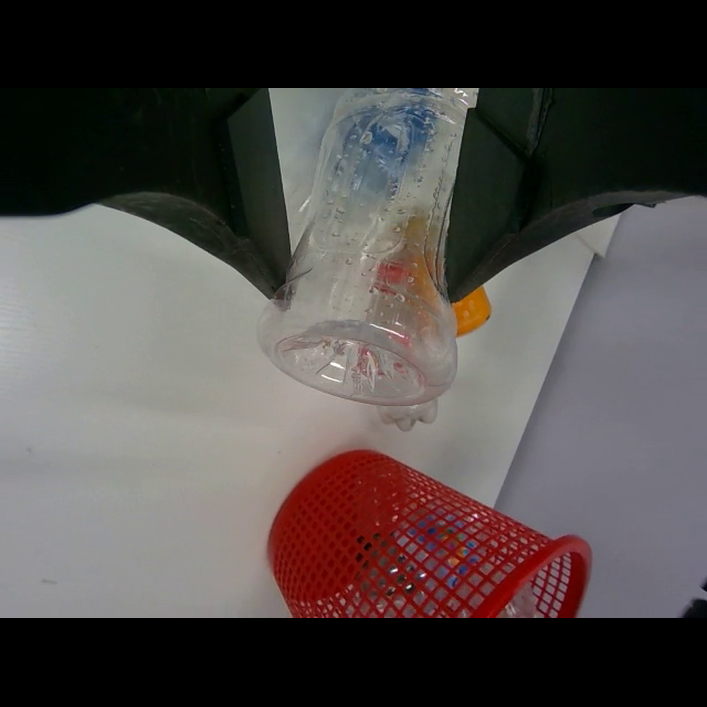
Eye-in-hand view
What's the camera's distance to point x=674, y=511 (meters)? 0.580 meters
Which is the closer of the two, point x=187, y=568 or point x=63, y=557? Point x=63, y=557
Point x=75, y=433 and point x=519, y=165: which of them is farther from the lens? Point x=75, y=433
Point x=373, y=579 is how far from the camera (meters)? 0.320 meters
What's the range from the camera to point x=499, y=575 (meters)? 0.289 meters
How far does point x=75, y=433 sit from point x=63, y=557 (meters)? 0.098 meters
